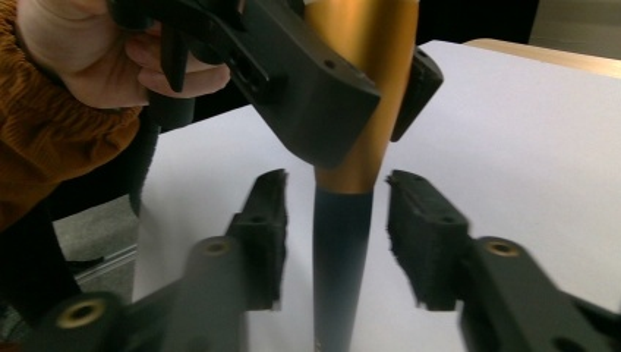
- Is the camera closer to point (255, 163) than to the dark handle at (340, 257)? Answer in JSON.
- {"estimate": false}
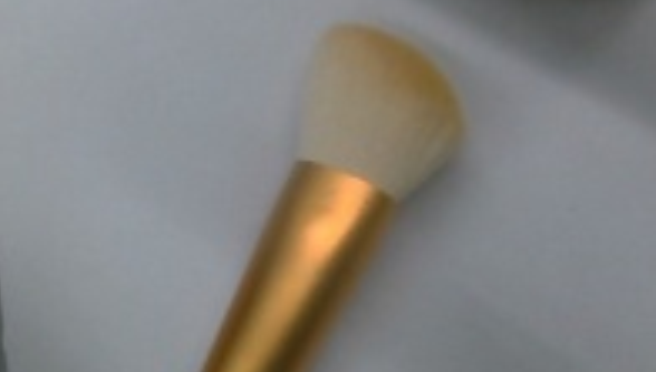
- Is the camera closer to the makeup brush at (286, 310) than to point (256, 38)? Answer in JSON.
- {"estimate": true}
